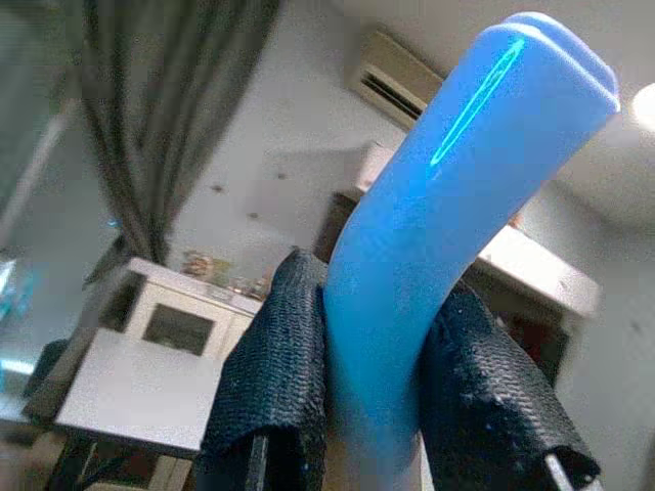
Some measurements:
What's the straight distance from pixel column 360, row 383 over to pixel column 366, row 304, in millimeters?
The real-world distance between pixel column 360, row 383 and pixel column 366, row 304 is approximately 14 mm.
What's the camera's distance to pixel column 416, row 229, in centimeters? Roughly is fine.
In this image, the depth of pixel column 416, row 229 is roughly 7 cm.
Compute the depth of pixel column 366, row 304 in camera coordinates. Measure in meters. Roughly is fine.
Looking through the camera, pixel column 366, row 304 is about 0.07 m away.
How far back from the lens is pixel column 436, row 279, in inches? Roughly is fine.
Pixel column 436, row 279 appears at a camera distance of 3 in.
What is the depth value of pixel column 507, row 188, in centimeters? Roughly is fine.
The z-distance from the camera to pixel column 507, row 188 is 7 cm.
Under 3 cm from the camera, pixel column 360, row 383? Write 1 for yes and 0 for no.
0
